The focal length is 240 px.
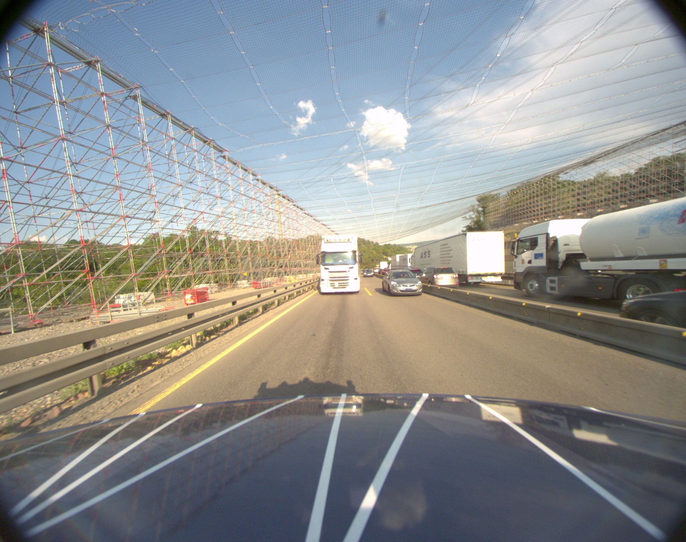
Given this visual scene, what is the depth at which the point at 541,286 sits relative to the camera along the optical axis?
1028 centimetres

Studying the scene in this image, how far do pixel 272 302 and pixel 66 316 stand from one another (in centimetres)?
1592

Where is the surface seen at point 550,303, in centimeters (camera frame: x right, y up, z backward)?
(845, -121, -990)

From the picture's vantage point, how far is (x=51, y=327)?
472 inches

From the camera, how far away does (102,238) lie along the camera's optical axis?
16.8 meters

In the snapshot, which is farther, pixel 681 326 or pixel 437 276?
pixel 437 276

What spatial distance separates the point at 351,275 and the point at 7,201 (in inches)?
686

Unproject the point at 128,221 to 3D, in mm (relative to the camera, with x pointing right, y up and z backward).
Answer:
(-17240, 4144, -19264)

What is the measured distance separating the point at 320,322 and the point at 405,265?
32998 mm

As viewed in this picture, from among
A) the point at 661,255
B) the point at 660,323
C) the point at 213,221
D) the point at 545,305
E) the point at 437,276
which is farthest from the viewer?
the point at 213,221

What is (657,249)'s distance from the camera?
6.62 m

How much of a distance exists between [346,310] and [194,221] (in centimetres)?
2542

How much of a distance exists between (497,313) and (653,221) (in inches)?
189

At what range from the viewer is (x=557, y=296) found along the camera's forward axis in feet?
31.1

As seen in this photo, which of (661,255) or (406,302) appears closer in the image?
(661,255)

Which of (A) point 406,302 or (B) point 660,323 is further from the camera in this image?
(A) point 406,302

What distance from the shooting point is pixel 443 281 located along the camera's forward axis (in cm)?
1460

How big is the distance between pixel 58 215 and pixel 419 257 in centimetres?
2926

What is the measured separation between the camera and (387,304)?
1105cm

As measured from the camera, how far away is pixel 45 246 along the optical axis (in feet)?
41.1

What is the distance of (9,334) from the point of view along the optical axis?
10217mm

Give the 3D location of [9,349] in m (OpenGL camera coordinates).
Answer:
(-11.36, -2.56, -8.19)

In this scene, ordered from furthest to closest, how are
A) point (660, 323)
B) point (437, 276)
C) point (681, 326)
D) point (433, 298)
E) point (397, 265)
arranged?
point (397, 265)
point (437, 276)
point (433, 298)
point (660, 323)
point (681, 326)
